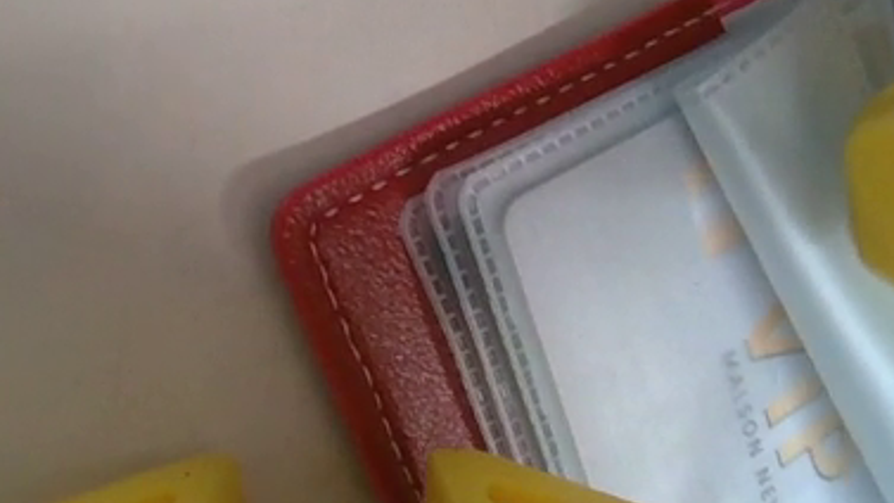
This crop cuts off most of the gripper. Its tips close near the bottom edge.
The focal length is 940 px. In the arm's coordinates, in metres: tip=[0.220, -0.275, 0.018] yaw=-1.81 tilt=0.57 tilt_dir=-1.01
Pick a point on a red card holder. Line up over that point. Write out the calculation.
Red card holder: at (378, 340)
Spot straight below the gripper: (316, 482)
Error right in the image ≈ 0.007 m
Error up in the image ≈ 0.015 m
Image right, in the arm's axes = (cos(yaw), sin(yaw)) = (cos(-1.81), sin(-1.81)) = (-0.237, -0.972)
Image up, in the arm's axes = (-sin(yaw), cos(yaw)) = (0.972, -0.237)
Move = error right · image right + error up · image up = 0.007 · (-0.237, -0.972) + 0.015 · (0.972, -0.237) = (0.013, -0.010) m
Target = tip + move = (0.220, -0.275) + (0.013, -0.010) = (0.233, -0.285) m
Distance to move = √(0.013² + (-0.010)²) = 0.016 m
Already lined up (within 0.02 m)? 0.016 < 0.02, so yes
